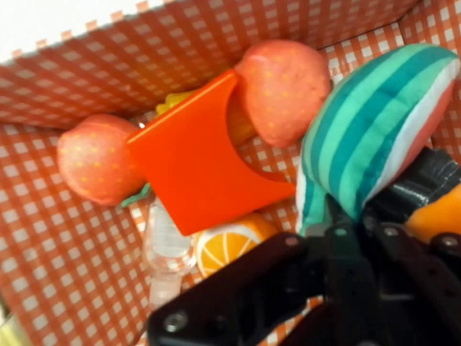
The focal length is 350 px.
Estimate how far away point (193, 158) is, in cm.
19.1
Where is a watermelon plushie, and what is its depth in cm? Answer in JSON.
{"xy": [374, 125], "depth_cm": 13.3}
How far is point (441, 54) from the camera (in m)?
0.144
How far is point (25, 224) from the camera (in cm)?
18.1
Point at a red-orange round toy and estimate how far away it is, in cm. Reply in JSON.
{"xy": [283, 91], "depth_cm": 18.6}
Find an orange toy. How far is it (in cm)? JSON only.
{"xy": [448, 214], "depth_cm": 14.9}
